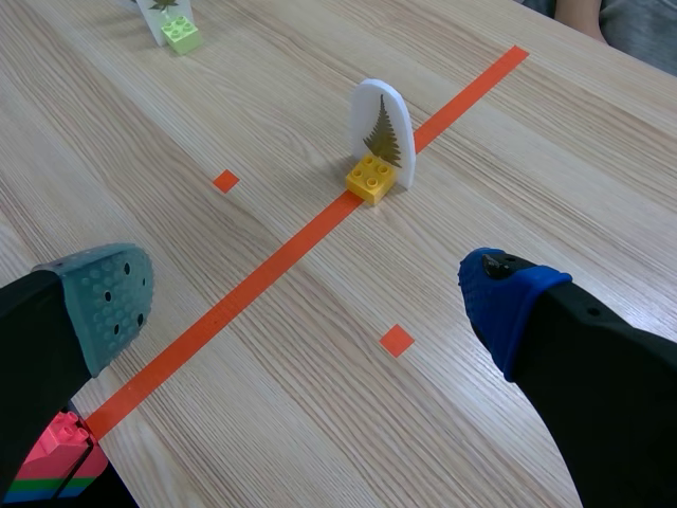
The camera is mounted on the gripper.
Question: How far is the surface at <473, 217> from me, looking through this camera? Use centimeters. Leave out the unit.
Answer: 36.0

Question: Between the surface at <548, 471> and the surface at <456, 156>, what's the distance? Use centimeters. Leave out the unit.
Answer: 26.6

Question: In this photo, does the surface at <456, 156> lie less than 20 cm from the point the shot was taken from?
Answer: no

